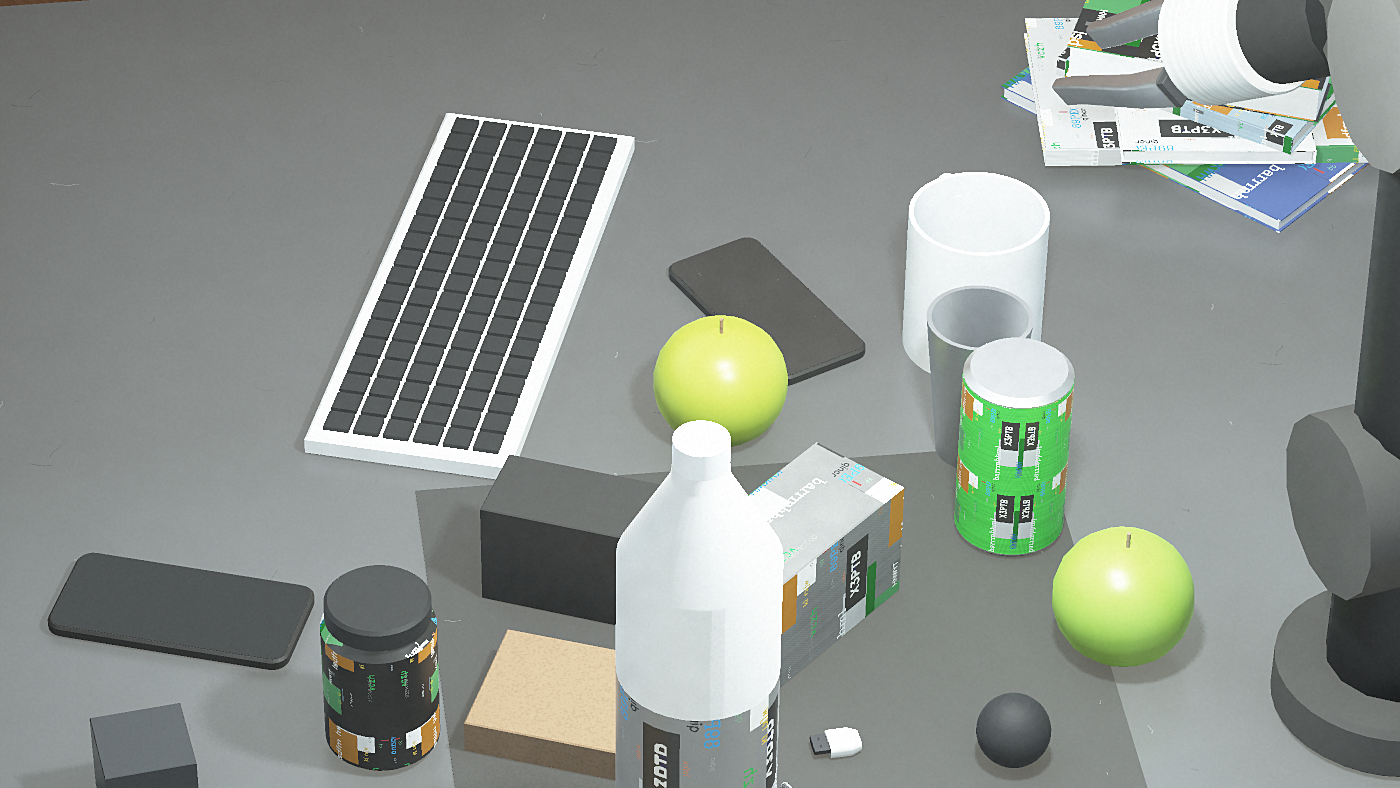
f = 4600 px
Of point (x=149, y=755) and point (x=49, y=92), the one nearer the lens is point (x=149, y=755).
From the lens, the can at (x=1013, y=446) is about 9 feet away.
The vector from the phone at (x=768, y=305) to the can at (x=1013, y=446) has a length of 1 foot.
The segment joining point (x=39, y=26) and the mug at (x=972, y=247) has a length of 2 feet.
